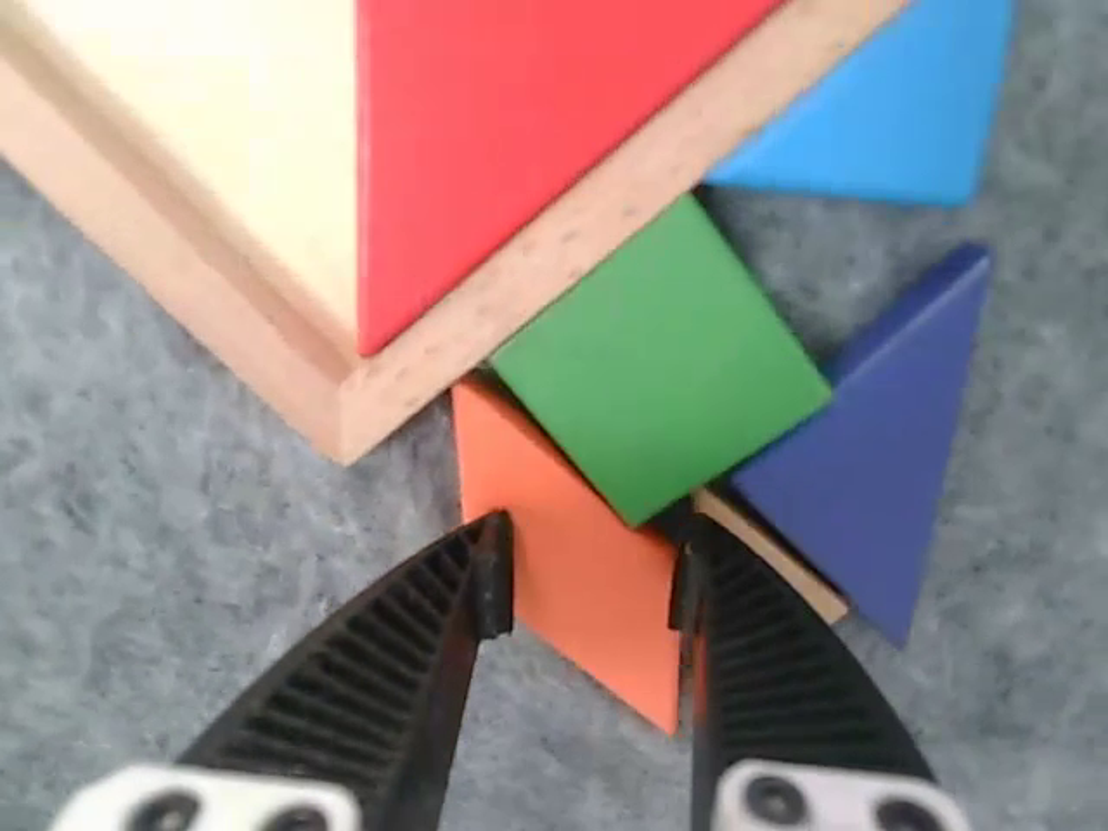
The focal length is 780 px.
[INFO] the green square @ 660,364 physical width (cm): 3.5
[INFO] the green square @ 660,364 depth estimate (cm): 10.8
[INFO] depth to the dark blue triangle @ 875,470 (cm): 11.8
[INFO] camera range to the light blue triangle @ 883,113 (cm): 9.6
